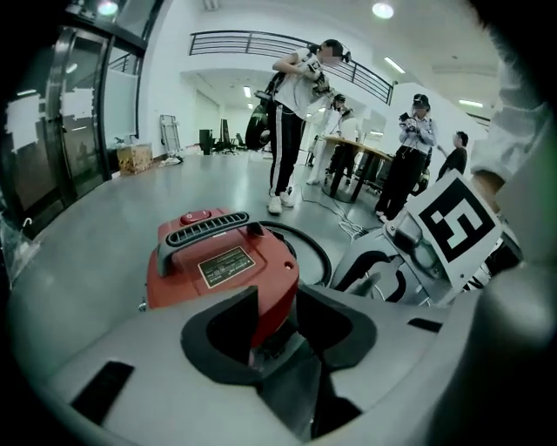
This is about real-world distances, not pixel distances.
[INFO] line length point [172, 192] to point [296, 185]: 1.65 m
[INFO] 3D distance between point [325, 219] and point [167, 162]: 3.00 m
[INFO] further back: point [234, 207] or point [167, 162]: point [167, 162]
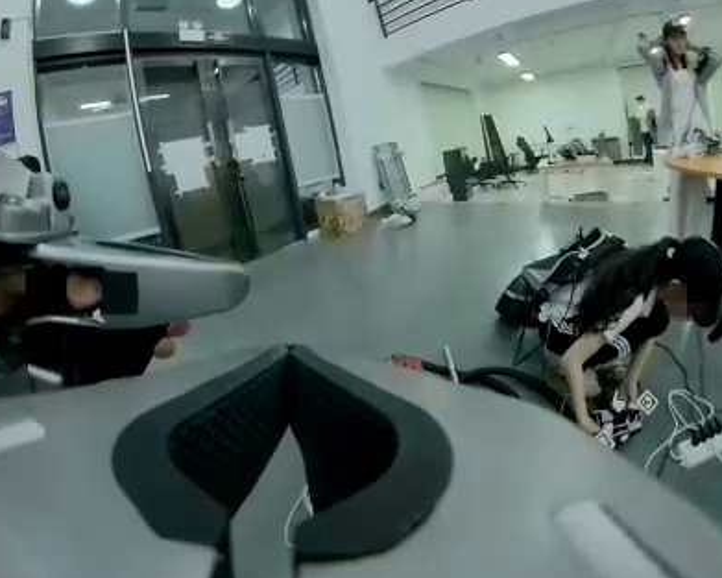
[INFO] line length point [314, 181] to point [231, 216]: 1.32 m
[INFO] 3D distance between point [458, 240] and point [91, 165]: 3.60 m
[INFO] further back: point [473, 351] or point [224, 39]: point [224, 39]
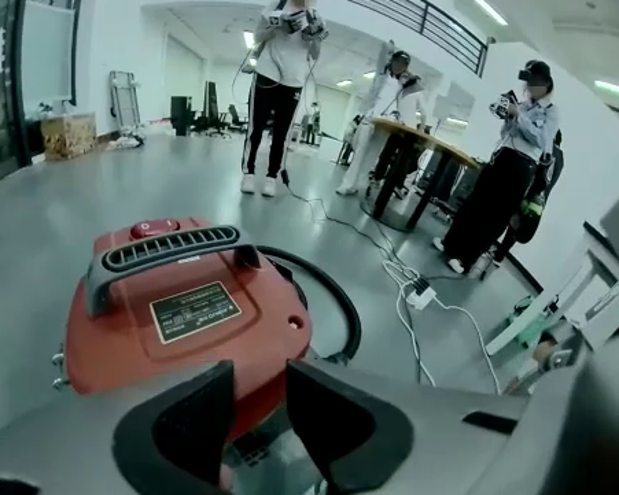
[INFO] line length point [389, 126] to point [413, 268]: 1.05 m
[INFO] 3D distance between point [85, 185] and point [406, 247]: 2.49 m
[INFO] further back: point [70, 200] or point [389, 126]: point [389, 126]
